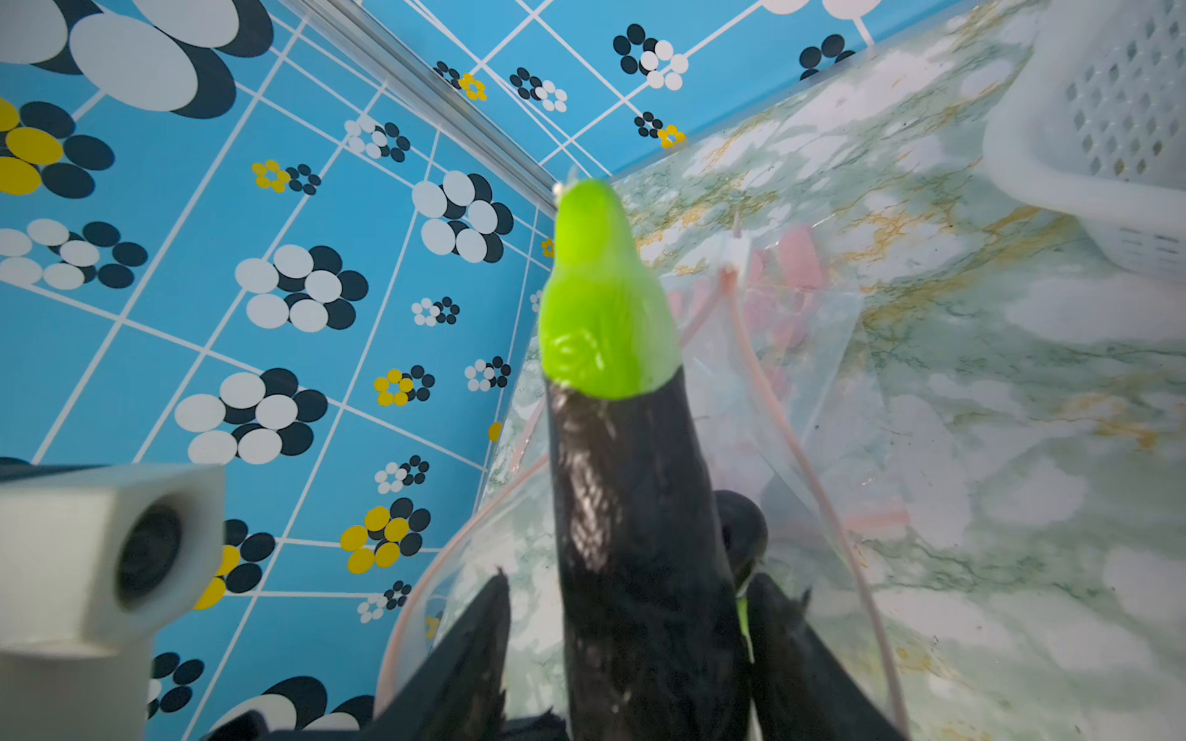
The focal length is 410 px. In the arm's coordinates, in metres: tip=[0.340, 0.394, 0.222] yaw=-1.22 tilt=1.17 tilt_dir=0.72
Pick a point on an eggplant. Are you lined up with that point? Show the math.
Eggplant: at (635, 514)
Spot straight below the gripper: (618, 598)
Offset right in the picture ~ 0.020 m
Offset up in the picture ~ 0.011 m
Picture right, in the arm's axes = (cos(yaw), sin(yaw)) = (cos(-1.22), sin(-1.22)) = (0.344, -0.939)
Picture up, in the arm's axes = (-sin(yaw), cos(yaw)) = (0.939, 0.344)
Move = offset right * picture right + offset up * picture up = 0.020 * (0.344, -0.939) + 0.011 * (0.939, 0.344) = (0.017, -0.015) m
New position = tip + move = (0.340, 0.394) + (0.017, -0.015) = (0.357, 0.379) m
Distance to move = sqrt(0.017**2 + (-0.015)**2) = 0.023 m
Lined up (within 0.02 m)? 0.023 >= 0.02, so no
